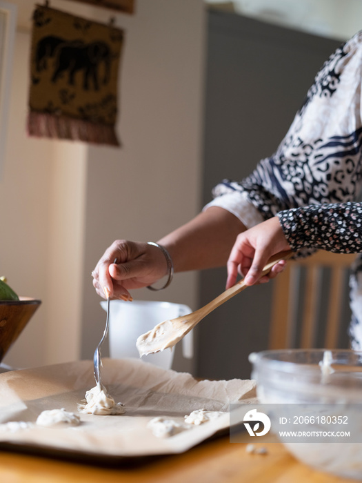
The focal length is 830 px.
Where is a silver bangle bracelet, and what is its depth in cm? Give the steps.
Pixel: (168, 266)
Endpoints: (163, 246), (165, 288)
Size in the image = √((165 - 163)² + (288 - 246)²) = 42 px
Physical size ≈ 7.0 cm
Distance = focal length · physical size / size in the image = 830 · 7.0 / 42 = 138.3 cm
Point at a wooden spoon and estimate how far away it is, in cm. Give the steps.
Pixel: (192, 319)
Endpoints: (138, 352), (292, 252)
Size in the image = √((292 - 138)² + (352 - 252)²) = 184 px
Physical size ≈ 26.3 cm
Distance = focal length · physical size / size in the image = 830 · 26.3 / 184 = 118.6 cm
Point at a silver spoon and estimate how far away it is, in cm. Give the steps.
Pixel: (97, 350)
Endpoints: (97, 385), (115, 258)
Size in the image = √((115 - 97)² + (385 - 258)²) = 128 px
Physical size ≈ 18.7 cm
Distance = focal length · physical size / size in the image = 830 · 18.7 / 128 = 121.3 cm
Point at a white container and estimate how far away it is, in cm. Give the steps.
Pixel: (141, 324)
Endpoints: (109, 321), (192, 339)
Size in the image = √((192 - 109)² + (339 - 321)²) = 85 px
Physical size ≈ 14.6 cm
Distance = focal length · physical size / size in the image = 830 · 14.6 / 85 = 142.6 cm
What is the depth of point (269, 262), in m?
1.292
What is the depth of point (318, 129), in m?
1.474
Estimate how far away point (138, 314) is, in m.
1.423
